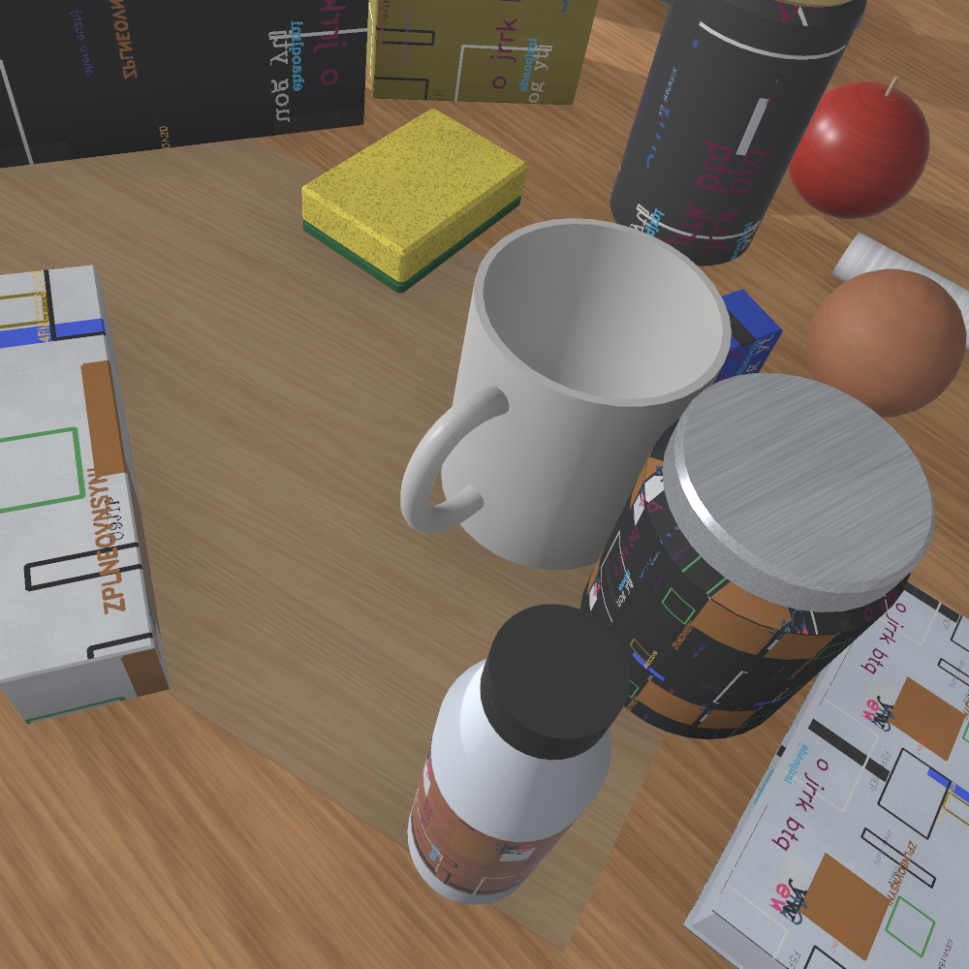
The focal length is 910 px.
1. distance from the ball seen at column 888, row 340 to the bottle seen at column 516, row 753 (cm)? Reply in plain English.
A straight line from the ball seen at column 888, row 340 to the bottle seen at column 516, row 753 would be 27.6 centimeters long.
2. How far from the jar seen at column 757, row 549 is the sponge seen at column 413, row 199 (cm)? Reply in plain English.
The estimated distance from the jar seen at column 757, row 549 to the sponge seen at column 413, row 199 is 26.9 centimeters.
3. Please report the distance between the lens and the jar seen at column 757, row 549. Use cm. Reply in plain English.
The depth at the jar seen at column 757, row 549 is 24.0 centimeters.
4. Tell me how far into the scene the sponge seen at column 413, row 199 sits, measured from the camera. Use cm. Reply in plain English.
Measured from the camera, the sponge seen at column 413, row 199 is 43.4 centimeters away.
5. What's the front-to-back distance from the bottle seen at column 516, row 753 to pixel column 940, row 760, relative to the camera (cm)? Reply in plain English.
Pixel column 940, row 760 sits deeper in the scene than the bottle seen at column 516, row 753, by 11.1 centimeters.
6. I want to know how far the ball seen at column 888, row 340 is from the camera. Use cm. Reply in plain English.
The depth of the ball seen at column 888, row 340 is 38.3 centimeters.
